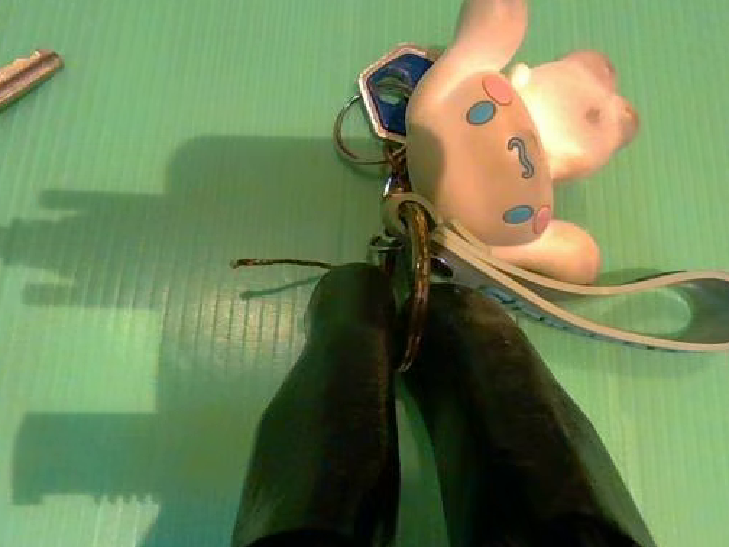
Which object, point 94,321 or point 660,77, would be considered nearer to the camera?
point 94,321

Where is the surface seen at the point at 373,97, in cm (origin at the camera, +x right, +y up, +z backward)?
(0.2, 4.0, -13.3)

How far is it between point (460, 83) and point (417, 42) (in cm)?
4.2

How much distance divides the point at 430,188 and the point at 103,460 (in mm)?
79

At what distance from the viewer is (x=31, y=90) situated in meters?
0.128

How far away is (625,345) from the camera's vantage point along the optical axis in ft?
0.402

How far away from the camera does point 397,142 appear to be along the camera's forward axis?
0.428 ft

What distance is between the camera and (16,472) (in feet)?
0.345

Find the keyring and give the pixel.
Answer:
[417, 243]

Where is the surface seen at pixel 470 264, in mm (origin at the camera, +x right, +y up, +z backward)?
(19, 2, -104)

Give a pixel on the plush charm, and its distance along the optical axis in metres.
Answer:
(517, 172), 0.106 metres

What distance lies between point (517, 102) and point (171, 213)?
0.073 metres

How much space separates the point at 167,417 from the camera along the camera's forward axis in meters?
0.110

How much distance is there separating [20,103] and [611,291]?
13.0cm

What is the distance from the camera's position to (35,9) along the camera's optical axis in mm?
136

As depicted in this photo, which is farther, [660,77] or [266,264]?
[660,77]

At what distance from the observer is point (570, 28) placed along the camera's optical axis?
0.514 feet

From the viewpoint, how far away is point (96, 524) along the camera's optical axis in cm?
10.4

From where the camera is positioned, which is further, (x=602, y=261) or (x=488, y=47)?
(x=602, y=261)
